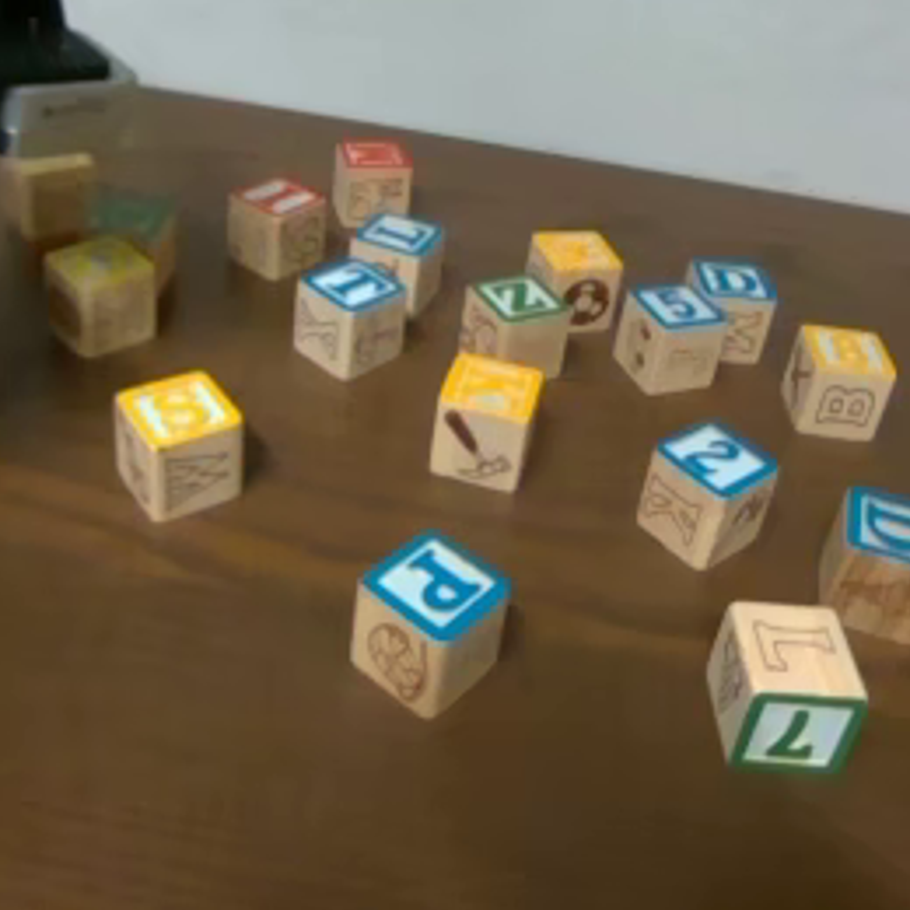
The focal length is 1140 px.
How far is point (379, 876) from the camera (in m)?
0.26
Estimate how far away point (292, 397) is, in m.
0.41
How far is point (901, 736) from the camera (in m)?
0.31
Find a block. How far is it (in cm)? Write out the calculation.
Position in the image: (435, 593)
Endpoints: (382, 685), (474, 556)
Span in pixels = sqrt((474 - 382)**2 + (685 - 556)**2) = 158 px
True span ~ 4.1 cm
Depth = focal length * true span / span in pixels = 1140 * 4.1 / 158 = 29.6 cm
